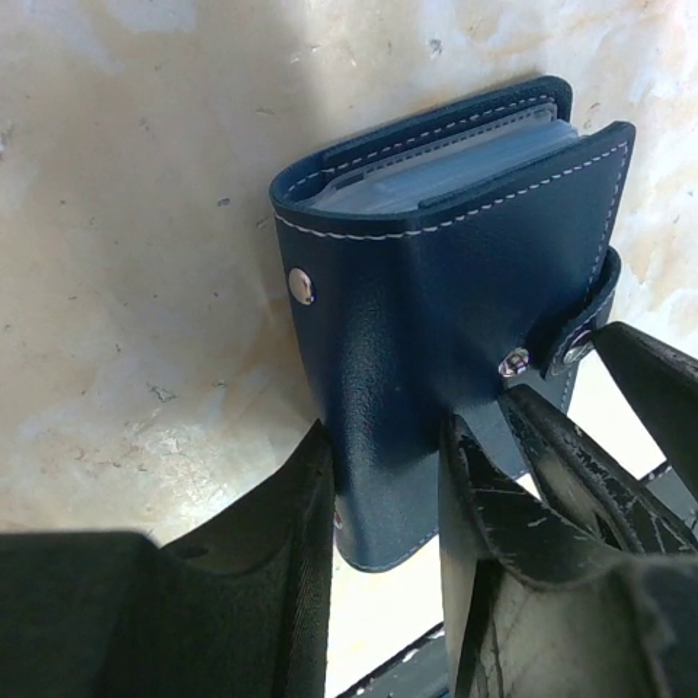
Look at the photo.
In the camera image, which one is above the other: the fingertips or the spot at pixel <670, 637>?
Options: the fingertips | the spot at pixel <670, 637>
the fingertips

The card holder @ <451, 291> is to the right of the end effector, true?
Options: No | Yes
Yes

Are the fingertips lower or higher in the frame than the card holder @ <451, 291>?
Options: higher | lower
lower

